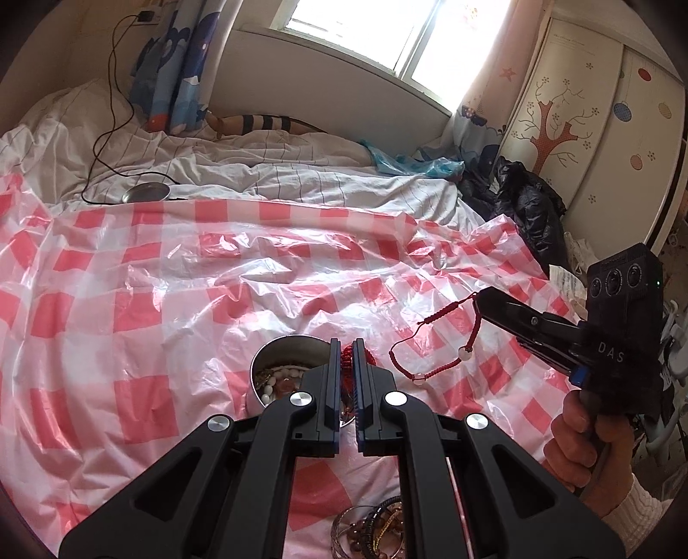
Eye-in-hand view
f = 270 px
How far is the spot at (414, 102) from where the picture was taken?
about 40.2 inches
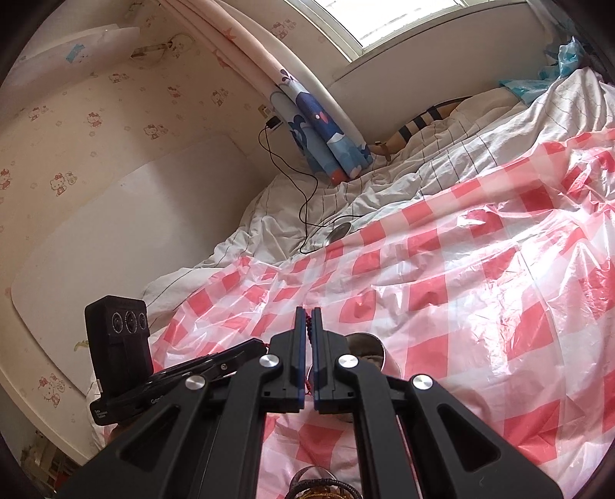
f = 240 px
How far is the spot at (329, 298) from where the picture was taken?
about 17.1 inches
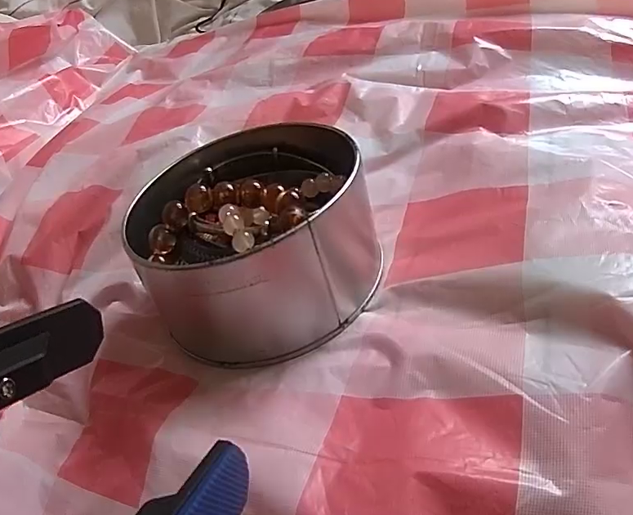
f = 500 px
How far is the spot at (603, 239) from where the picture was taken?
about 6.2 inches
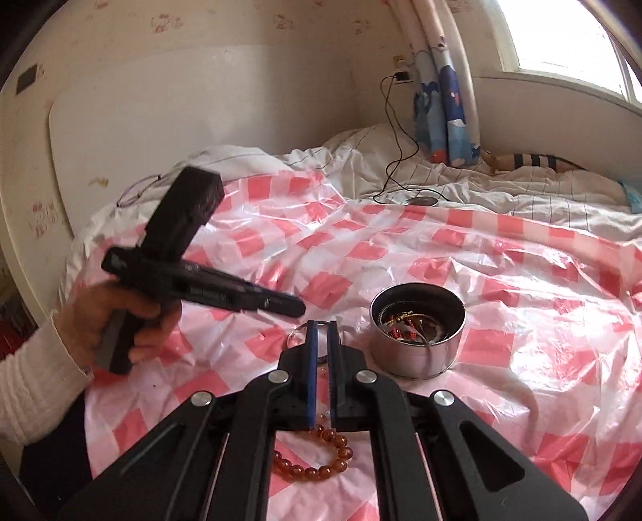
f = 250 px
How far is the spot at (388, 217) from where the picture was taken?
about 21.7 inches
